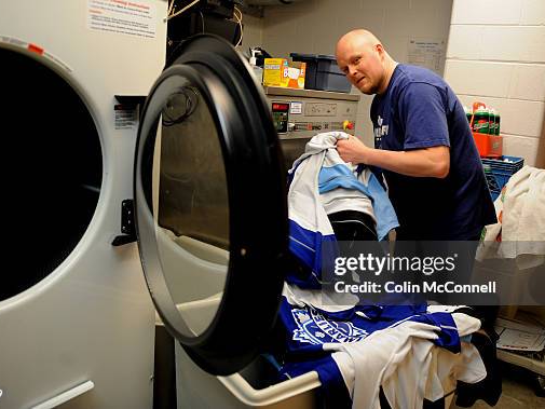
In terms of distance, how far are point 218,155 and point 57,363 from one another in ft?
2.07

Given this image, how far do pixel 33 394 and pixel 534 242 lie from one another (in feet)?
6.58

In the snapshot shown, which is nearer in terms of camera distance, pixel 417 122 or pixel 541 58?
pixel 417 122

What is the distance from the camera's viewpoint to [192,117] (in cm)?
127

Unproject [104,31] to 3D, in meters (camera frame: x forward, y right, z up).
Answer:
(1.05, -0.38, 0.39)

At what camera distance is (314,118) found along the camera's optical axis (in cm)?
286

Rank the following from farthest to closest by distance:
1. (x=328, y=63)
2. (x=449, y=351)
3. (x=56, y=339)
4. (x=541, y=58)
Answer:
(x=328, y=63), (x=541, y=58), (x=449, y=351), (x=56, y=339)

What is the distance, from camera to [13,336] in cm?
103

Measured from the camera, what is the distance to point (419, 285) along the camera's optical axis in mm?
1794

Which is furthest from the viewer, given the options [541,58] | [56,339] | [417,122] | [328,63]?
[328,63]

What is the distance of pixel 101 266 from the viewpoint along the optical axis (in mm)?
1152

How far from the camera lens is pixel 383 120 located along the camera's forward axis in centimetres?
183

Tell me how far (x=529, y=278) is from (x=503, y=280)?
144mm

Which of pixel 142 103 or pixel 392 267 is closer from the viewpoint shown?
pixel 142 103

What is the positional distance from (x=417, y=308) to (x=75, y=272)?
1011mm

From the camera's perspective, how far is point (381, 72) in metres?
1.79

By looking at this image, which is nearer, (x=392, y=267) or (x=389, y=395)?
(x=389, y=395)

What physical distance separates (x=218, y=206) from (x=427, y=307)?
75 centimetres

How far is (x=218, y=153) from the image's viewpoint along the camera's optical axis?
1141 mm

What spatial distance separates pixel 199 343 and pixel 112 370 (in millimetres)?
394

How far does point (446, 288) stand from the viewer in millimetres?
1830

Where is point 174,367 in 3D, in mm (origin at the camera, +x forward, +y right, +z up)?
(1597, -335, -555)

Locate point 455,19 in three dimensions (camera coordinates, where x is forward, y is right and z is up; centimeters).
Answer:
(259, 100, 101)
